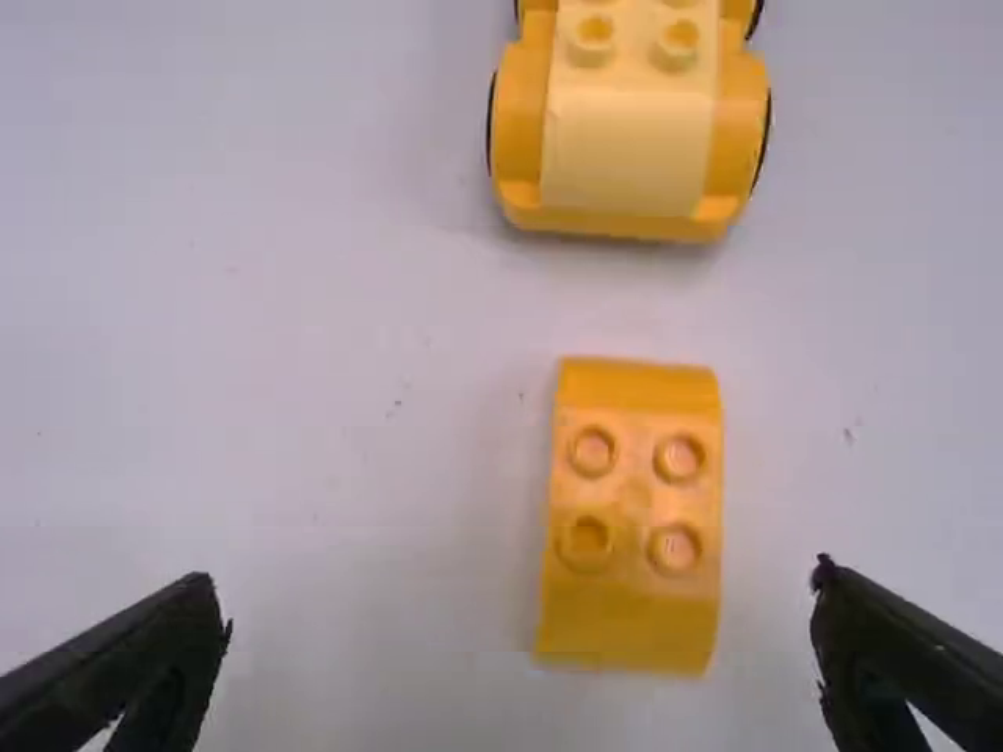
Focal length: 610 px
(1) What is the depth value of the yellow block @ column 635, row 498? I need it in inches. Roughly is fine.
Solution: 4 in
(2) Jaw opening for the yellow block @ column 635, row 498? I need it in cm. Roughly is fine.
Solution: 3 cm
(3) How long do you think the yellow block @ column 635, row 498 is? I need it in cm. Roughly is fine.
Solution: 6 cm
